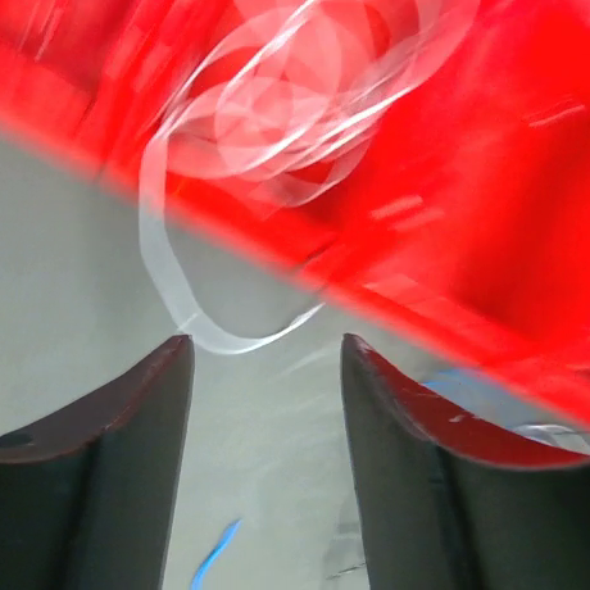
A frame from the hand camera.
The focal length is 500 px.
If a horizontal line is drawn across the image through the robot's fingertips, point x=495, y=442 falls below it.
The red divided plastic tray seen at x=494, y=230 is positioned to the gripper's right.
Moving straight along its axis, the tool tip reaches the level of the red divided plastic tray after 149 mm.
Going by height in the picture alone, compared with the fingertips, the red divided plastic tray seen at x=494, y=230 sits higher.
